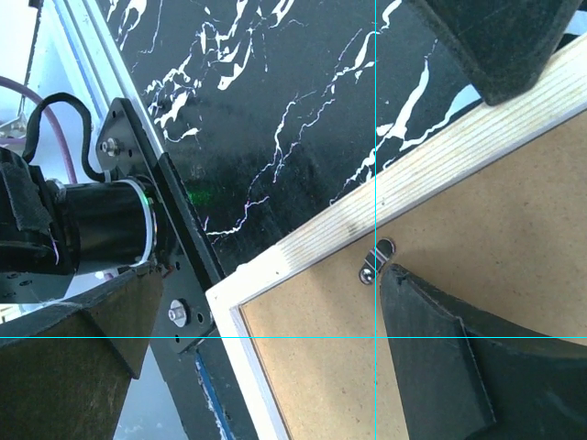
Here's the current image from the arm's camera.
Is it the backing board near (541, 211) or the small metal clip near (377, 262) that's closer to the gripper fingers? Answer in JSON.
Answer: {"value": "small metal clip"}
